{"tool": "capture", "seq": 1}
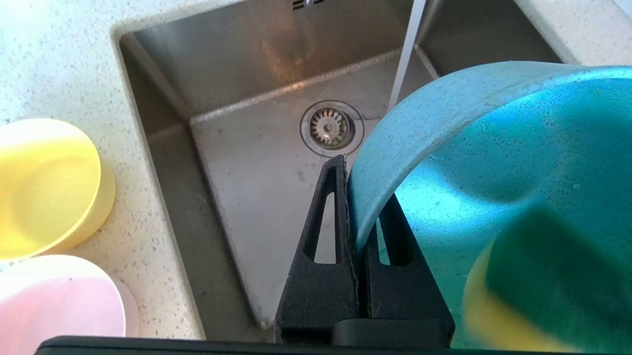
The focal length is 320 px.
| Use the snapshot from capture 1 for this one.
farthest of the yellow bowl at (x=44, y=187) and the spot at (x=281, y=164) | spot at (x=281, y=164) |
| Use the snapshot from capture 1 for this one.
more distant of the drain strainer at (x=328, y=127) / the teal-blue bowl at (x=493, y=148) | drain strainer |
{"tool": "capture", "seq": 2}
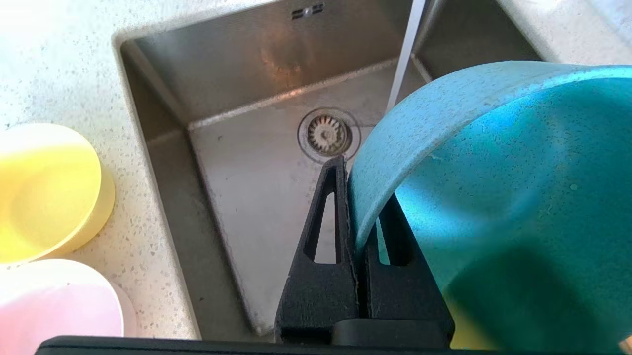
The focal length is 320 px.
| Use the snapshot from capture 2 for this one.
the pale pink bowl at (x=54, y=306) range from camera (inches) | 10 |
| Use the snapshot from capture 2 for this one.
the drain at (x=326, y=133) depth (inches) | 24 |
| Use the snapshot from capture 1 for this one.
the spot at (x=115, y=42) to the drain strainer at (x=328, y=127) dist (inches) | 14 |
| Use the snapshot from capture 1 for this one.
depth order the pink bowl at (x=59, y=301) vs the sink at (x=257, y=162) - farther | sink |
